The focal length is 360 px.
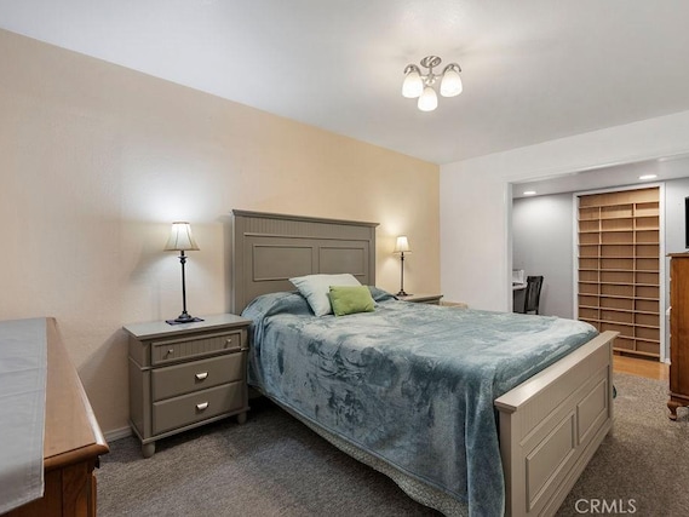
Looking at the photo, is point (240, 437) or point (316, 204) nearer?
point (240, 437)

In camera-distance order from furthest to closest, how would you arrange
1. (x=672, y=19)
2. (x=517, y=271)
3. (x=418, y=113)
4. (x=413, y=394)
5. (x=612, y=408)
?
(x=517, y=271)
(x=418, y=113)
(x=612, y=408)
(x=672, y=19)
(x=413, y=394)

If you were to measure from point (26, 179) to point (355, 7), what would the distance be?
211cm

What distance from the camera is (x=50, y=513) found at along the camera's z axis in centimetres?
66

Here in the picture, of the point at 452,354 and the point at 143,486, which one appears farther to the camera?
the point at 143,486

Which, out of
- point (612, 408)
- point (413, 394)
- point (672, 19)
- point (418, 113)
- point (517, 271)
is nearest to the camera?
point (413, 394)

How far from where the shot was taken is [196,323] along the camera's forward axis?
8.17 ft

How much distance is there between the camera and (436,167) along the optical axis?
4922mm

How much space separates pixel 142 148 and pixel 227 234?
841 mm

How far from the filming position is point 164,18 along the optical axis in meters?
1.99

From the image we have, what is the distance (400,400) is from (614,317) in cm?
495

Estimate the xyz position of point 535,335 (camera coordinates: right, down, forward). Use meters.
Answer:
(1.08, 0.44, 1.99)

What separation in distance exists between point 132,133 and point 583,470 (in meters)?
3.43

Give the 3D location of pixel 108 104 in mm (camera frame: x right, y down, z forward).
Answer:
(-1562, -1019, 2442)

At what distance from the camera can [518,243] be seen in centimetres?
616

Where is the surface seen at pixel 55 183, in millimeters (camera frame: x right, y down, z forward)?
(-1766, -459, 2263)

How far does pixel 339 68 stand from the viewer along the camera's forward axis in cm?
243

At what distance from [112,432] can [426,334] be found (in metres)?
2.18

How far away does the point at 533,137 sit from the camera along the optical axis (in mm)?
3752

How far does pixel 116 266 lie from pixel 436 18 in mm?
2487

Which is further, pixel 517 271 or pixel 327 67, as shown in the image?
pixel 517 271

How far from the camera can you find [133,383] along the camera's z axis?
2394 millimetres

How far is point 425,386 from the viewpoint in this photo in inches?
59.5
